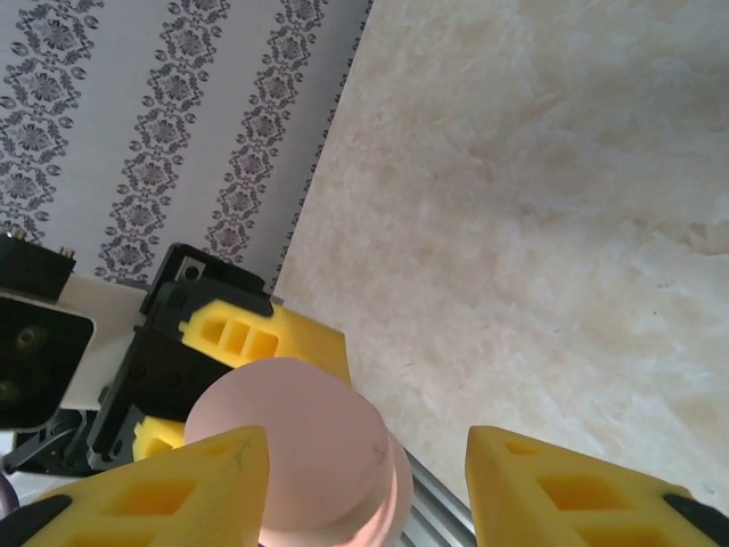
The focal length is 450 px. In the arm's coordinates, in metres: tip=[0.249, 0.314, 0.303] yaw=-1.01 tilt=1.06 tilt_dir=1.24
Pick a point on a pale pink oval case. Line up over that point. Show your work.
Pale pink oval case: pixel (340, 481)
Spot straight below the gripper: (711, 424)
Gap right in the picture ≈ -0.012 m
Gap up in the picture ≈ -0.008 m
Picture right, in the arm's axes = (cos(yaw), sin(yaw)) = (cos(-1.01), sin(-1.01)) = (0.532, -0.847)
Picture up, in the arm's axes = (-sin(yaw), cos(yaw)) = (0.847, 0.532)
Move = gap right × picture right + gap up × picture up = -0.012 × (0.532, -0.847) + (-0.008) × (0.847, 0.532) = (-0.013, 0.006) m
New position = tip + move = (0.249, 0.314) + (-0.013, 0.006) = (0.236, 0.320) m
Length of the move = √((-0.013)² + 0.006²) = 0.014 m
Lined up to begin with (within 0.02 m)? 0.014 < 0.02, so yes
